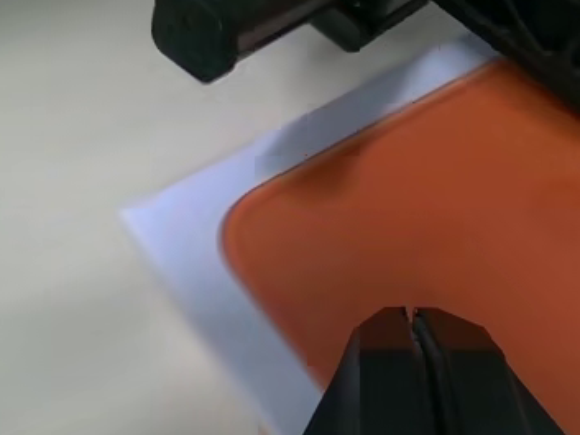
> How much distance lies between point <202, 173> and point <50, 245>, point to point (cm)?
3.5 centimetres.
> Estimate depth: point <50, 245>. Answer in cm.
14.0 centimetres.
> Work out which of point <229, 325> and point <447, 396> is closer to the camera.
Point <447, 396>.
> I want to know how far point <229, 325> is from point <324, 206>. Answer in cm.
2.8 centimetres.
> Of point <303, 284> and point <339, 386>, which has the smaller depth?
Point <339, 386>.
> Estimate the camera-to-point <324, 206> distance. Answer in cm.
12.2 centimetres.
